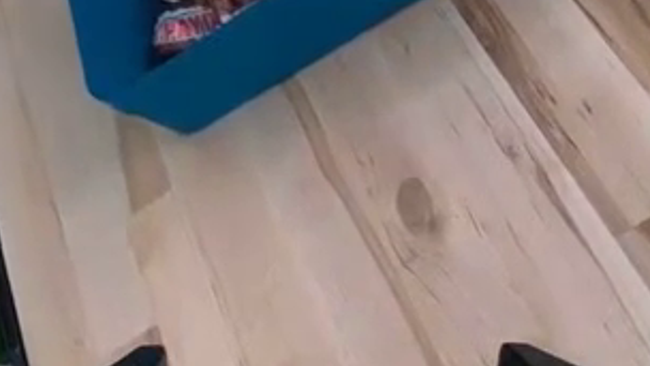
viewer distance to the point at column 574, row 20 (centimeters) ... 34.0
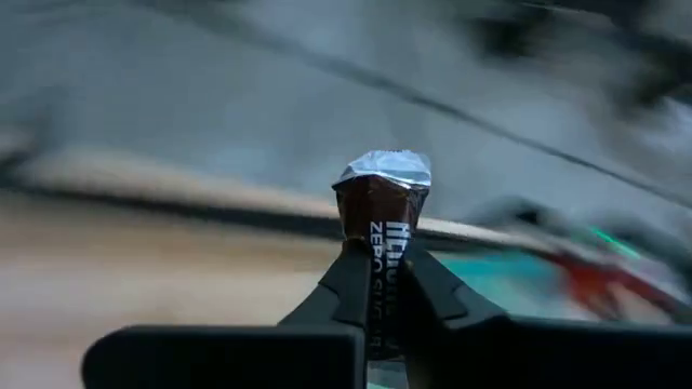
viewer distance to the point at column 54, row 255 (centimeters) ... 22.8
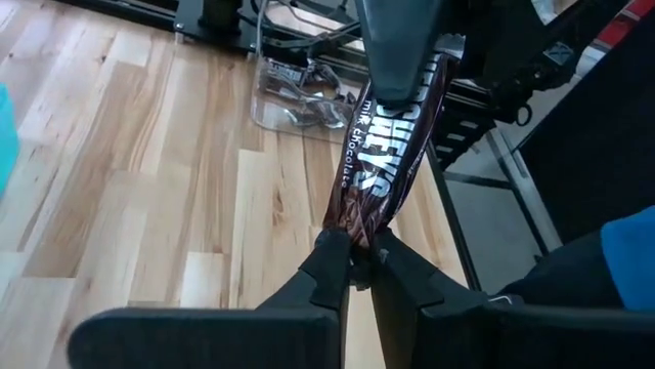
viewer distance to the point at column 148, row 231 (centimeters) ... 33.4
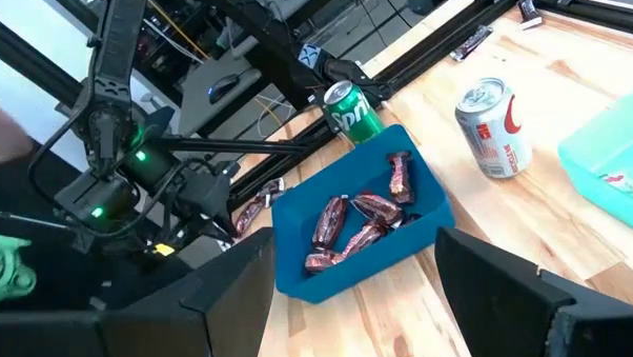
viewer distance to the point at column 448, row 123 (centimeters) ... 55.5
